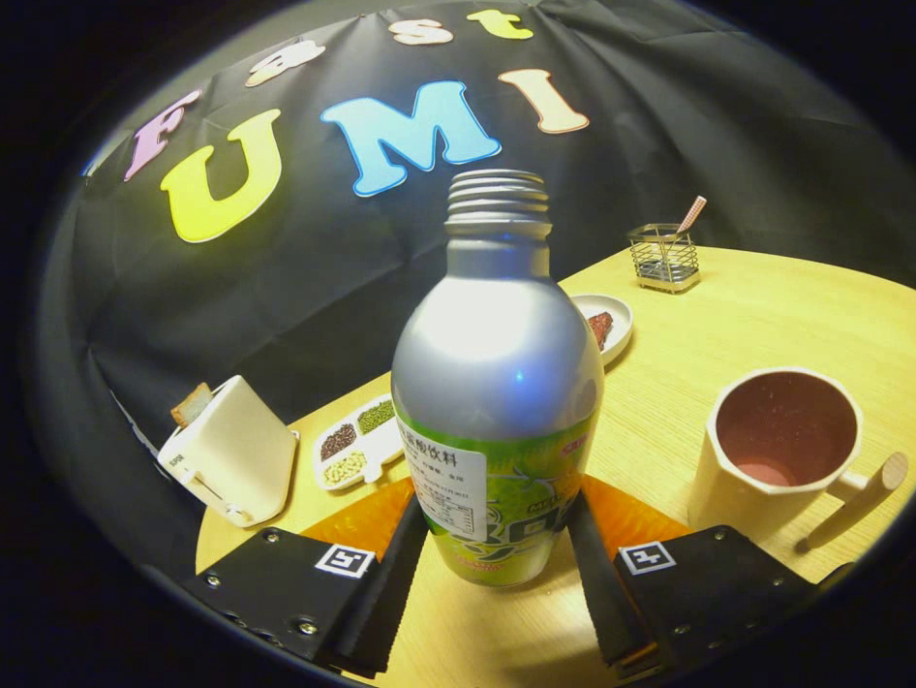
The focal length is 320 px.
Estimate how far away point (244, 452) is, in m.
0.24
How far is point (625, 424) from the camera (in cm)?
24.8
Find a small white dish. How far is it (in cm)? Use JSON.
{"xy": [594, 303], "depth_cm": 44.0}
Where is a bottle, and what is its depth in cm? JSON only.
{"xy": [500, 374], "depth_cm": 7.1}
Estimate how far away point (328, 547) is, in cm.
6.6
